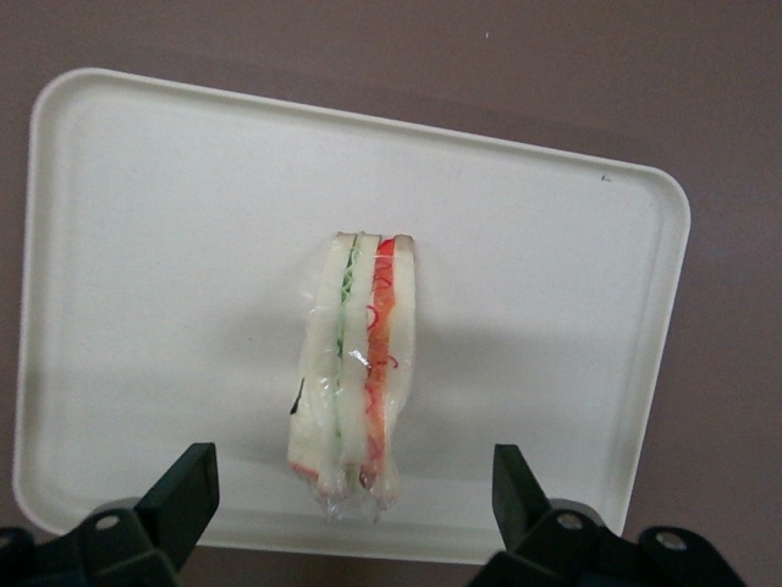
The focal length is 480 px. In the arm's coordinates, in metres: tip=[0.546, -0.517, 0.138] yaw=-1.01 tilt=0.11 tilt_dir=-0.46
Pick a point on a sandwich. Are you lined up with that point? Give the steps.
Sandwich: pixel (357, 367)
Where the gripper would land: (356, 408)
Gap right in the image ≈ 0.001 m
Gap up in the image ≈ 0.016 m
Image right, in the arm's axes = (cos(yaw), sin(yaw)) = (cos(-1.01), sin(-1.01)) = (0.532, -0.847)
Image up, in the arm's axes = (-sin(yaw), cos(yaw)) = (0.847, 0.532)
Move = gap right × image right + gap up × image up = 0.001 × (0.532, -0.847) + 0.016 × (0.847, 0.532) = (0.014, 0.008) m
Goal = tip + move = (0.546, -0.517) + (0.014, 0.008) = (0.560, -0.509) m
Length of the move = √(0.014² + 0.008²) = 0.016 m
Lined up (within 0.02 m)? 0.016 < 0.02, so yes
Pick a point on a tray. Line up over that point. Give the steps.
Tray: pixel (147, 245)
Where the gripper would land: (356, 408)
Gap right in the image ≈ -0.117 m
Gap up in the image ≈ 0.073 m
Image right, in the arm's axes = (cos(yaw), sin(yaw)) = (cos(-1.01), sin(-1.01)) = (0.532, -0.847)
Image up, in the arm's axes = (-sin(yaw), cos(yaw)) = (0.847, 0.532)
Move = gap right × image right + gap up × image up = -0.117 × (0.532, -0.847) + 0.073 × (0.847, 0.532) = (0.000, 0.138) m
Goal = tip + move = (0.546, -0.517) + (0.000, 0.138) = (0.546, -0.379) m
Length of the move = √(0.000² + 0.138²) = 0.138 m
Lined up to begin with (within 0.02 m)? 0.138 ≥ 0.02, so no
